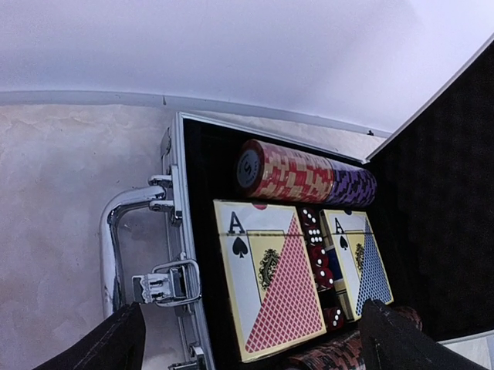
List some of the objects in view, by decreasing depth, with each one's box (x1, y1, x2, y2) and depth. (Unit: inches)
1. red dice: [299, 207, 319, 228], 7.9 in
2. blue playing card deck: [320, 210, 394, 321], 7.7 in
3. red dice: [303, 226, 323, 246], 7.6 in
4. red dice: [323, 307, 344, 331], 6.5 in
5. red playing card deck: [215, 200, 327, 362], 5.5 in

